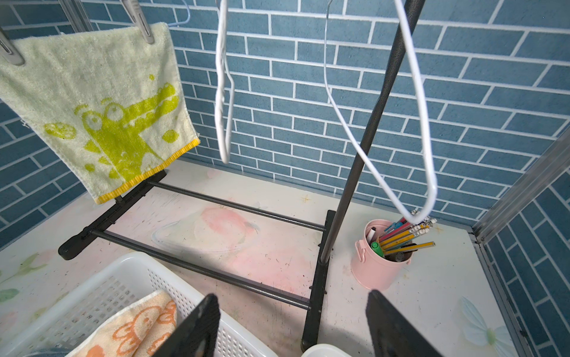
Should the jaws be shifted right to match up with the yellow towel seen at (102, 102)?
No.
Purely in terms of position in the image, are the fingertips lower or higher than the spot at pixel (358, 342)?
Higher.
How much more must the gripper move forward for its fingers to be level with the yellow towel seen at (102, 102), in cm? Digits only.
30.5
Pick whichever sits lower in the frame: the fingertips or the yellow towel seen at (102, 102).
The fingertips.
